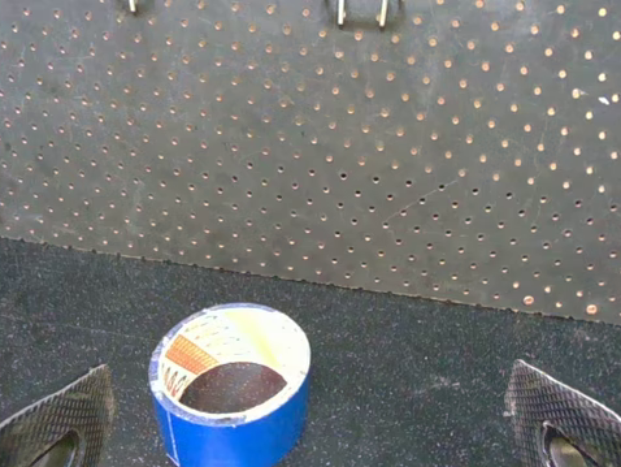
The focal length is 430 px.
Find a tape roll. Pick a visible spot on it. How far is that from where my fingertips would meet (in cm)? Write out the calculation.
Where the fingertips would meet: pixel (312, 369), depth ≈ 9.9 cm
Tape roll: pixel (230, 358), depth ≈ 29.1 cm
Forward = object depth - fingertip depth = 29.1 - 9.9 = 19.2 cm
Right of the fingertips ≈ -5.5 cm
Down from the fingertips ≈ 5.1 cm
Straight-line distance = √(forward² + right² + down²) = √(19.2² + (-5.5)² + 5.1²) = 20.6 cm
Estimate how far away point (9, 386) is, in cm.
27.1
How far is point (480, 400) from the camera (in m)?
0.283
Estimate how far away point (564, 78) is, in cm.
28.3
